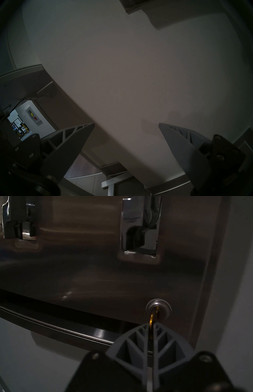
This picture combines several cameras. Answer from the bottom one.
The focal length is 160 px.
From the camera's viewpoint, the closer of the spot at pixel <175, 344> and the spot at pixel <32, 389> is the spot at pixel <175, 344>.
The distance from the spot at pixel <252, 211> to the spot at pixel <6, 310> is 33.2 cm.
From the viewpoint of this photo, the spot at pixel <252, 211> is 12.2 cm away.
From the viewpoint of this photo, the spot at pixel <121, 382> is 6.5 cm away.
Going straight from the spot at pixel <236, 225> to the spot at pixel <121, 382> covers 17.0 cm.
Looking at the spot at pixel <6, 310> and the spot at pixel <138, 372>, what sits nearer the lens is the spot at pixel <138, 372>.
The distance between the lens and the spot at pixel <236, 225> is 13.2 cm.
